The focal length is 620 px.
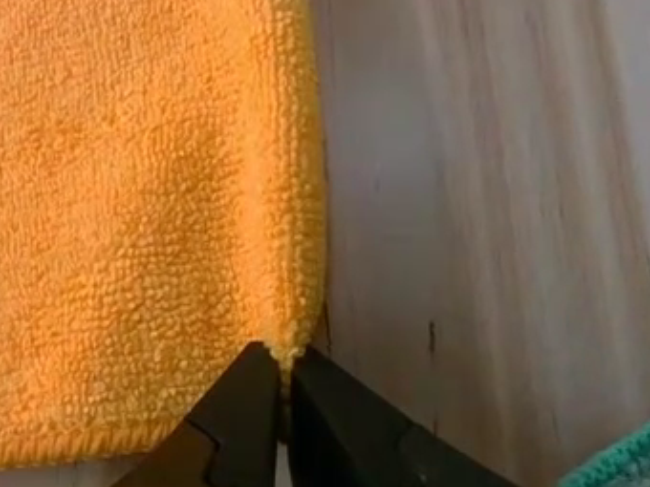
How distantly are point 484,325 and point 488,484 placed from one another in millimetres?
59

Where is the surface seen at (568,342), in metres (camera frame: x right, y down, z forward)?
(0.043, 0.018, 0.118)

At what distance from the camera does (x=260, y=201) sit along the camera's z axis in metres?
0.118

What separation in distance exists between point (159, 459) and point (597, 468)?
0.078 meters

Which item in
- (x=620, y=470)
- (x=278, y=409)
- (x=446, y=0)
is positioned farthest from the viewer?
(x=446, y=0)

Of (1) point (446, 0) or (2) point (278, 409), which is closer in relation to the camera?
(2) point (278, 409)

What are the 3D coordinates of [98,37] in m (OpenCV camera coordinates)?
(-0.050, -0.045, 0.131)

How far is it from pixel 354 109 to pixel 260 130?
0.071 ft

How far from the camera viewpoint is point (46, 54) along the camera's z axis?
0.131 m

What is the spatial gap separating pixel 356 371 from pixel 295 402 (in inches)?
1.34

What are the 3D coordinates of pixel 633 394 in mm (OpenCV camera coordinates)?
(53, 26, 115)

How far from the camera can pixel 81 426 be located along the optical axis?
113 millimetres

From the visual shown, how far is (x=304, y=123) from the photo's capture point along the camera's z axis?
0.392 feet

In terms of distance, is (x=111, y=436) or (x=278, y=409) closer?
(x=278, y=409)

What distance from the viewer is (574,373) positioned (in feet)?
0.382

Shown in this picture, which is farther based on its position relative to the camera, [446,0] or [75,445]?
[446,0]

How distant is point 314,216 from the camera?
116mm

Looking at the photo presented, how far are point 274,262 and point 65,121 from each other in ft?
0.185

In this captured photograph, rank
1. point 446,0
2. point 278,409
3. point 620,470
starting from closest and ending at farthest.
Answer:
1. point 278,409
2. point 620,470
3. point 446,0

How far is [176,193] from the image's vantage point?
0.121 metres

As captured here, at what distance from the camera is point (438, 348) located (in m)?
0.119

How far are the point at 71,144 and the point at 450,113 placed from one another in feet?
0.256

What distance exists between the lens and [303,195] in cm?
11.6
